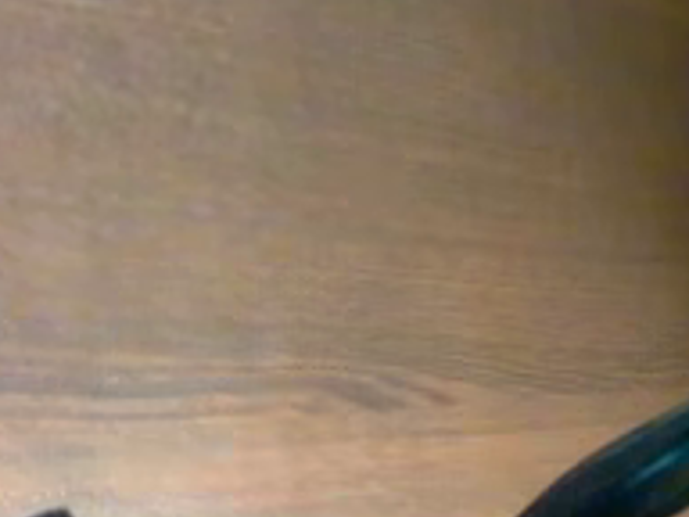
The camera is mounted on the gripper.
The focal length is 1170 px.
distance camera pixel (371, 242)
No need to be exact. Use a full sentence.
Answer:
The camera sees pixel (371, 242) at a depth of 62 centimeters.
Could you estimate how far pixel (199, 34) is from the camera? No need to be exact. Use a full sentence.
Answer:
Pixel (199, 34) sits 56 centimeters from the camera.
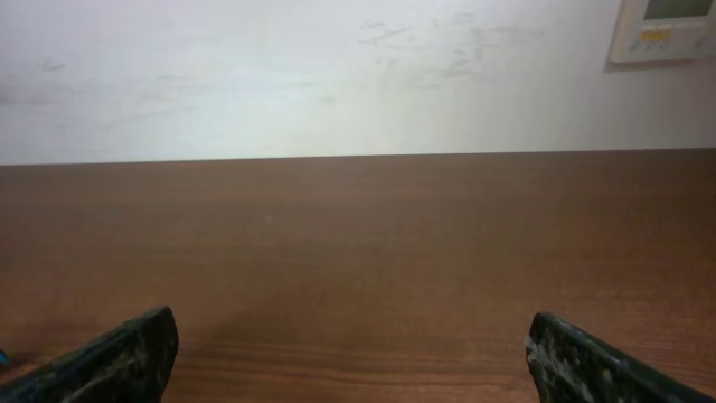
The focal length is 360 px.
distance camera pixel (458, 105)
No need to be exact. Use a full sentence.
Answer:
The camera sees pixel (458, 105) at a depth of 58 centimeters.
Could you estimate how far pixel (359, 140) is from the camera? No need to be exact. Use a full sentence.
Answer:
Pixel (359, 140) sits 62 centimeters from the camera.
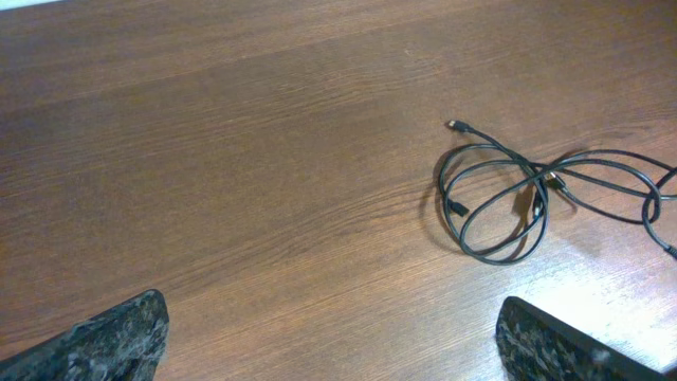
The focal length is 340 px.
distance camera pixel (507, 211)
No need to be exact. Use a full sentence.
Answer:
The camera sees pixel (507, 211) at a depth of 47 centimeters.
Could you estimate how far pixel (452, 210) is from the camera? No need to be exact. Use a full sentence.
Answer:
Pixel (452, 210) sits 46 centimeters from the camera.
